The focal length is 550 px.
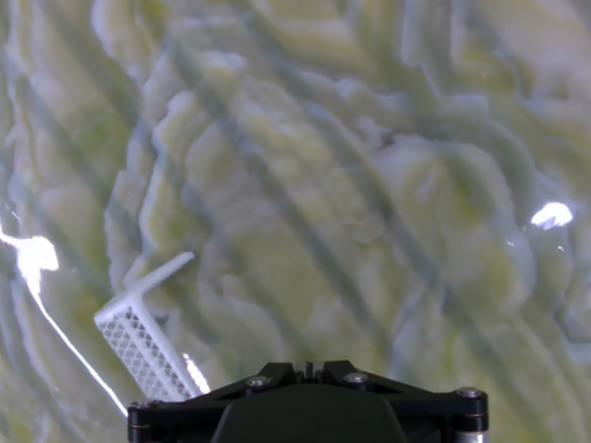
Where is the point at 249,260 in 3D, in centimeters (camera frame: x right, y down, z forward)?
(-2.4, 2.0, 29.2)

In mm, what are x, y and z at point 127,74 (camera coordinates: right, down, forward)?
(-84, -74, 284)

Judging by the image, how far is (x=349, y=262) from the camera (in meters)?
0.279

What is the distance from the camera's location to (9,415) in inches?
14.07

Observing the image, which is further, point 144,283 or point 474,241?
point 144,283

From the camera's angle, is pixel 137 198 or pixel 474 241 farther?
pixel 137 198

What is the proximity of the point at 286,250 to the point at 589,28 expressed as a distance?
0.551ft

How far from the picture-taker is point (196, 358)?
0.314m

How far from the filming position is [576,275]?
254mm

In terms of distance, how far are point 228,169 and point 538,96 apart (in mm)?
149

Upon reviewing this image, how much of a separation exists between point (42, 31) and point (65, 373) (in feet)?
0.636

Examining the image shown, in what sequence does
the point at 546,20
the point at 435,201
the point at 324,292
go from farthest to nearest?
1. the point at 324,292
2. the point at 435,201
3. the point at 546,20

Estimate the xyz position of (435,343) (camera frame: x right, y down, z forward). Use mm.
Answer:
(71, 62, 279)

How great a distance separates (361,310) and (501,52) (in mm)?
138

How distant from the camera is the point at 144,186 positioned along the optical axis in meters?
0.296

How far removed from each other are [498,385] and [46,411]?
268mm

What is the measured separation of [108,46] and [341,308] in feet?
0.579

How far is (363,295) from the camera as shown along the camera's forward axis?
28.1cm

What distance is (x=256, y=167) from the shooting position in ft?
0.916

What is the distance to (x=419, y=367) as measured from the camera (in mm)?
284

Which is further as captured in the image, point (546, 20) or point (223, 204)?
point (223, 204)

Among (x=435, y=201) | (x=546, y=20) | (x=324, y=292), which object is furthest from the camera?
(x=324, y=292)

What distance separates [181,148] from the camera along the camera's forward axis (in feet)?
0.939
